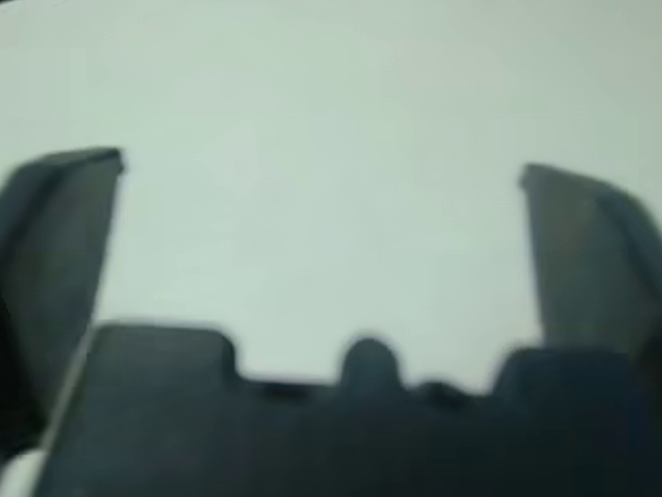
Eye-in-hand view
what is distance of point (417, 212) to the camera 0.335 meters.
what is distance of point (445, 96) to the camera 0.438 meters.
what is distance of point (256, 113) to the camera 0.422 meters.
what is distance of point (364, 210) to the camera 0.335 meters.
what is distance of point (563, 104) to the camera 0.429 meters.
